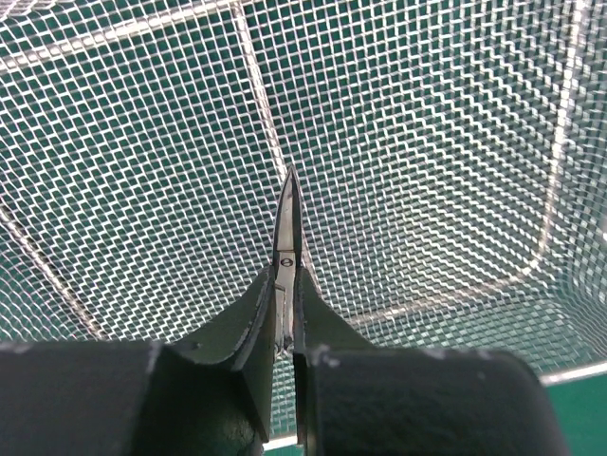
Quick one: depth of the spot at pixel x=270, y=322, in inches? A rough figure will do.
4 in
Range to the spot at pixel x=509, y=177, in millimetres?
221 mm
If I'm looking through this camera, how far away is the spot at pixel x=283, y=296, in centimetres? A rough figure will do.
11 cm
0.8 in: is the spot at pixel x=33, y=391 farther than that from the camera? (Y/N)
Y
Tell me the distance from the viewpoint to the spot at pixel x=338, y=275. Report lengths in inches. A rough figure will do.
10 in
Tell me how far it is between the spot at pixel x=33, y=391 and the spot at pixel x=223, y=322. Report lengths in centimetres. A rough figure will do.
6 cm
